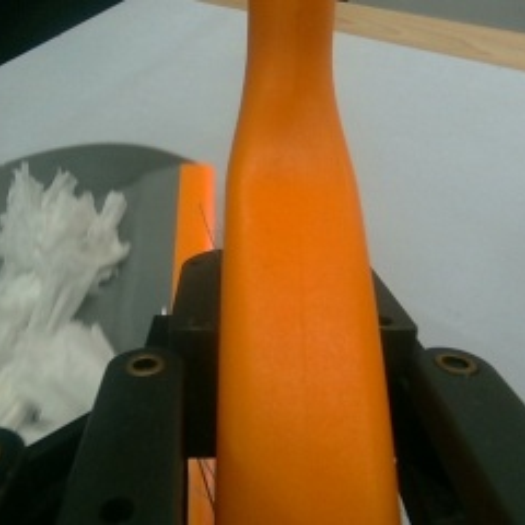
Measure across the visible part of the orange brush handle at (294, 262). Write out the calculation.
Actual size ≈ 2.4 cm
Endpoints: (224, 262), (368, 262)
Size in pixels = 368 − 224 = 144 px
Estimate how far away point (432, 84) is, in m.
0.333
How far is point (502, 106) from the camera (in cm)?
30.6
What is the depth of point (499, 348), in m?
0.198
